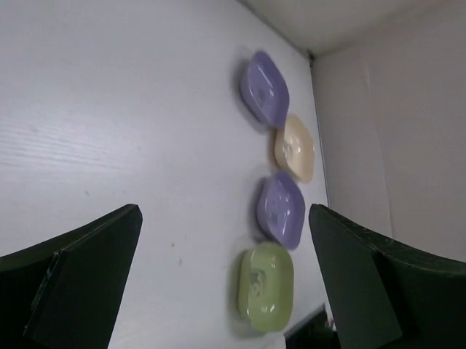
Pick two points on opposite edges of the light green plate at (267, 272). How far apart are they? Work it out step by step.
Real size ~ 14.7 cm
Edge pixels: (264, 331), (267, 242)
Size in the image = sqrt((267 - 264)**2 + (331 - 242)**2) = 89 px
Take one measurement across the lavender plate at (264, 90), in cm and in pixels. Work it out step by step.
Real size ~ 14.2 cm
Edge pixels: (247, 66), (285, 120)
Size in the image = sqrt((285 - 247)**2 + (120 - 66)**2) = 66 px
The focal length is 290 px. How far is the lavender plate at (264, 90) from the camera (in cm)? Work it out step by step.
Distance from the camera = focal length * real size / size in the image = 290 * 14.2 / 66 = 62.4 cm
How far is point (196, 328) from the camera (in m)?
0.39
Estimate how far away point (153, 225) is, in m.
0.36
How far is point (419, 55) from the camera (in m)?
0.75
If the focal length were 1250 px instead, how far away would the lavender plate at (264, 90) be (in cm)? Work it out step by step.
Distance from the camera = focal length * real size / size in the image = 1250 * 14.2 / 66 = 268.9 cm
